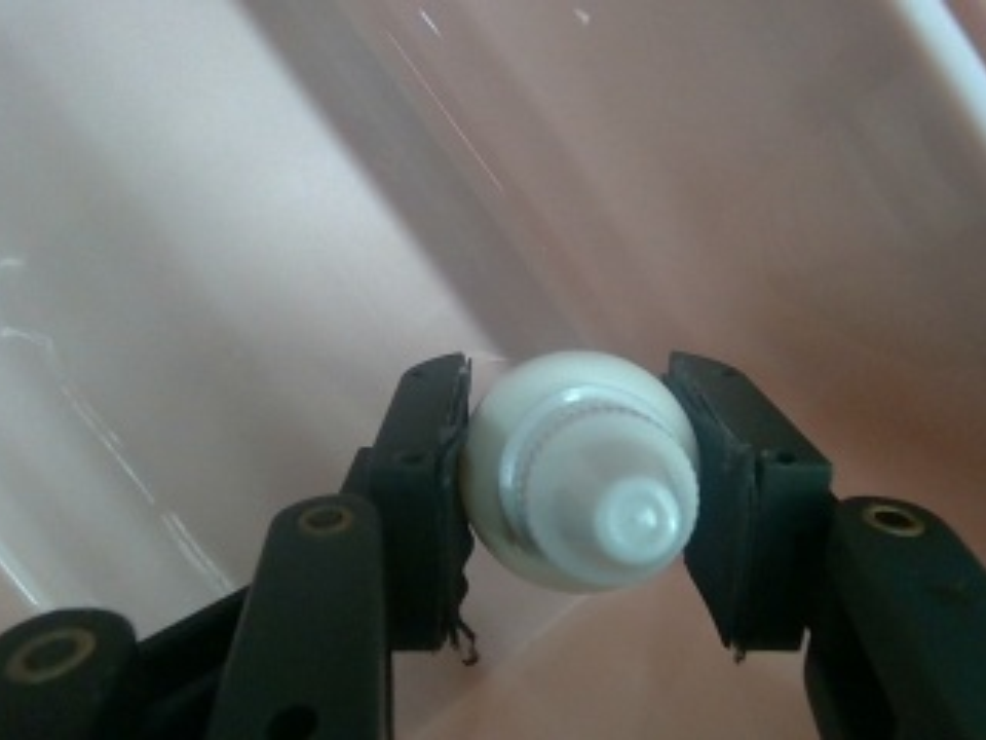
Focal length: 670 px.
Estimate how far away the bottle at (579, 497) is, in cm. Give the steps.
Real size ≈ 3.0 cm
Endpoints: (579, 353), (579, 593)
Apparent size = 593 - 353 = 240 px
Distance = focal length × real size / apparent size = 670 × 3.0 / 240 = 8.4 cm
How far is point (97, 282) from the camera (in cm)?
15.8
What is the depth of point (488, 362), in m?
0.171
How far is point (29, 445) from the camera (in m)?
0.155
